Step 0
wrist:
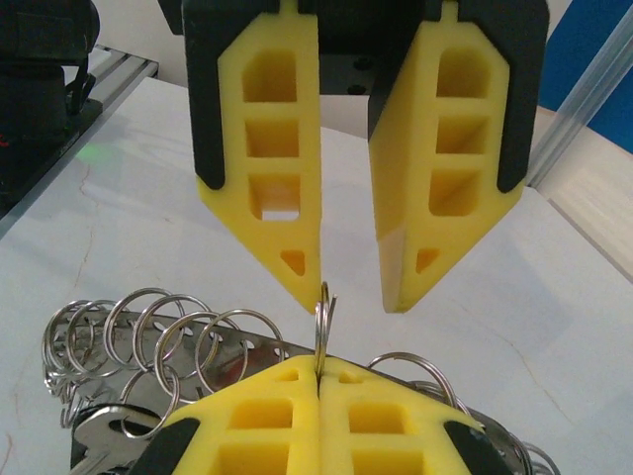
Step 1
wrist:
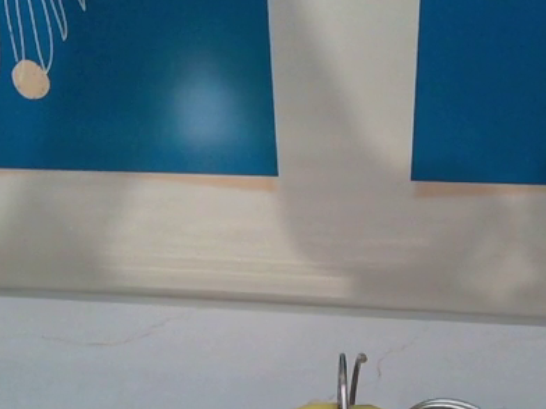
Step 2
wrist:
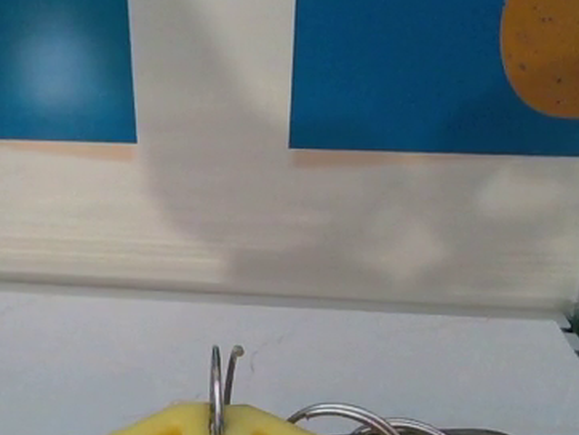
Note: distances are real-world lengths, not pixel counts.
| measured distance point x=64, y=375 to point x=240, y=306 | 6.1 in |
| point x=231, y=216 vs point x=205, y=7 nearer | Point x=205, y=7 |
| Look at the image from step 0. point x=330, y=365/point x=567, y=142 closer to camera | Point x=330, y=365 |
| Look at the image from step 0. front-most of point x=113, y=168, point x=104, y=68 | Point x=113, y=168 |
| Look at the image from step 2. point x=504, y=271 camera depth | 22.1 in |
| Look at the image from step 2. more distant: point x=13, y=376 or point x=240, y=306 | Point x=240, y=306 |
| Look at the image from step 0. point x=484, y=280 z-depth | 16.4 in |
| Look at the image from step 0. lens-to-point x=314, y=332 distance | 11.1 in |
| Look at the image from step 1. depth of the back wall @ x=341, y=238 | 20.9 in |
